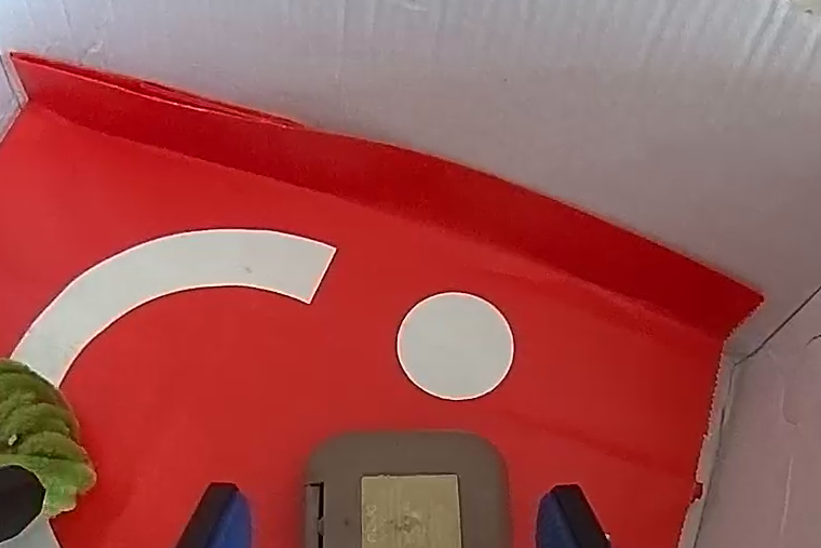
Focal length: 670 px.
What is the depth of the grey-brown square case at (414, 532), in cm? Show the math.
True size ≈ 4.7 cm
Opposite edges: (301, 536), (510, 529)
Size in the image = √((510 - 301)² + (536 - 529)²) = 209 px
Distance from the camera = focal length × true size / size in the image = 670 × 4.7 / 209 = 15.1 cm
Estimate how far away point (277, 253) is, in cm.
19.4
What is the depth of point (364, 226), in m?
0.197
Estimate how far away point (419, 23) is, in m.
0.145
